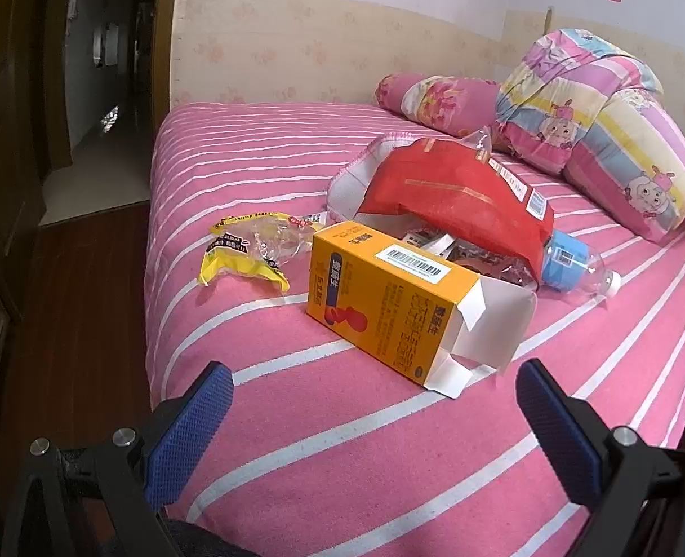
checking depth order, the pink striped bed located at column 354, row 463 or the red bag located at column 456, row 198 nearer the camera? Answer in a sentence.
The closer one is the pink striped bed.
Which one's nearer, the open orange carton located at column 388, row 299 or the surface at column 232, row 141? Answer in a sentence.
The closer one is the open orange carton located at column 388, row 299.
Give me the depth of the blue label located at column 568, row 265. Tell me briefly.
About 304 millimetres from the camera.
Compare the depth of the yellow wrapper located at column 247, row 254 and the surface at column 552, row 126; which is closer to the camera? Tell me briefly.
Looks like the yellow wrapper located at column 247, row 254.
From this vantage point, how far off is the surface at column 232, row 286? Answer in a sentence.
The depth is 302 millimetres.
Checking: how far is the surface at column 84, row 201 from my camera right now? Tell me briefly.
1580 millimetres, roughly.
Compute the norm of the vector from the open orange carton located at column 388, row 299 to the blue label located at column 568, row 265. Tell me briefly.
Roughly 224 millimetres.
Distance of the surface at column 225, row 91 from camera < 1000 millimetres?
No.
